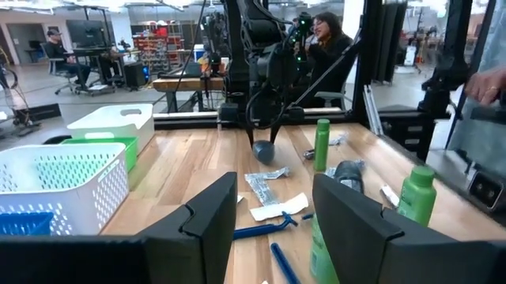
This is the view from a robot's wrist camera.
In gripper coordinates, the offset from the fingertips to the blue bin at [20, 224] is 287 mm left, 136 mm down and 151 mm forward.
